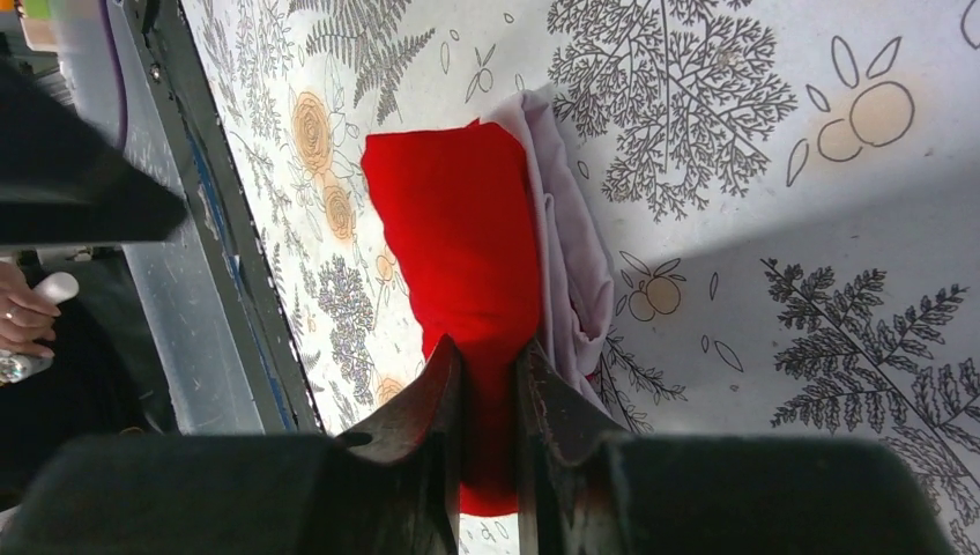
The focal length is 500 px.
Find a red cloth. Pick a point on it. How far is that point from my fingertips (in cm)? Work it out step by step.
Where the fingertips would meet: pixel (492, 344), depth ≈ 14.9 cm
Red cloth: pixel (447, 176), depth ≈ 12.4 cm
Forward = object depth − fingertip depth = 12.4 − 14.9 = -2.5 cm
Right of the fingertips ≈ -1.1 cm
Down from the fingertips ≈ -4.5 cm
Distance = √(forward² + right² + down²) = √((-2.5)² + (-1.1)² + (-4.5)²) = 5.3 cm
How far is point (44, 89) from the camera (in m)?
0.090
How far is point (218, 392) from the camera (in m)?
0.510
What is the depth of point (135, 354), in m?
0.853
